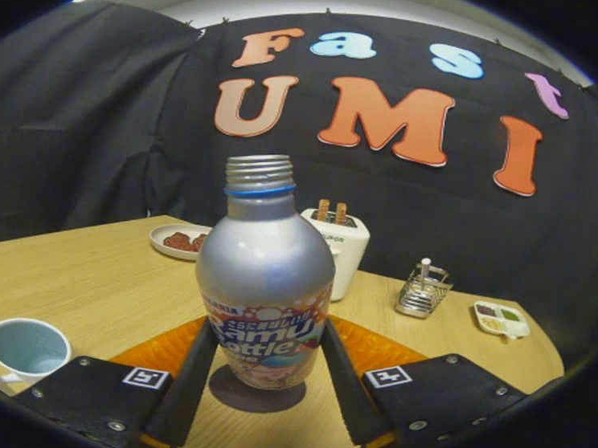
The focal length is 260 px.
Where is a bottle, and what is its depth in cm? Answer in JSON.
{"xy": [264, 283], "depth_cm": 9.7}
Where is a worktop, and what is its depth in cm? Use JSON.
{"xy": [86, 276], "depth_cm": 34.8}
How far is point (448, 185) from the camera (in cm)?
58.7
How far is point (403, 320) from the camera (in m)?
0.407
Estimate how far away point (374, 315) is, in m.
0.425
